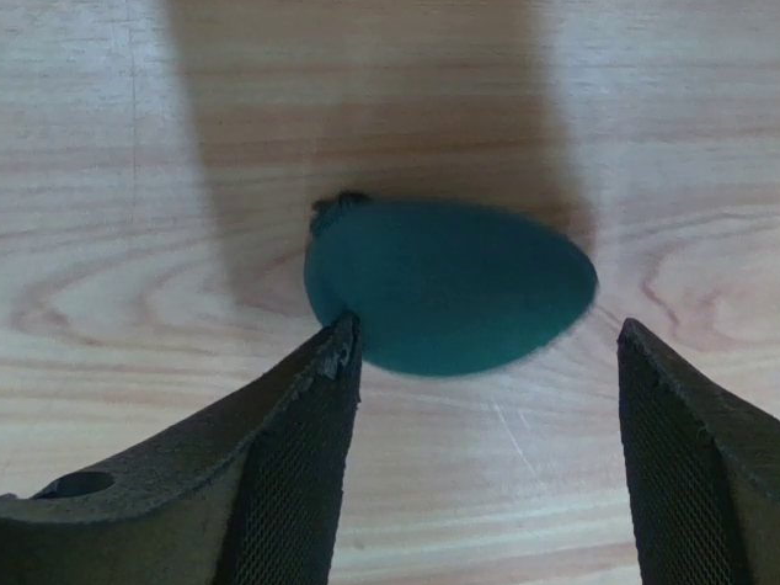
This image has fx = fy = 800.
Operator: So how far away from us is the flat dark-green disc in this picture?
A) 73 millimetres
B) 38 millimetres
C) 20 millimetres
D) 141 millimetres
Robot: D
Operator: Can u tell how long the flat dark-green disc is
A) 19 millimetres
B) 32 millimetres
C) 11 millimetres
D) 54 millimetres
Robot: D
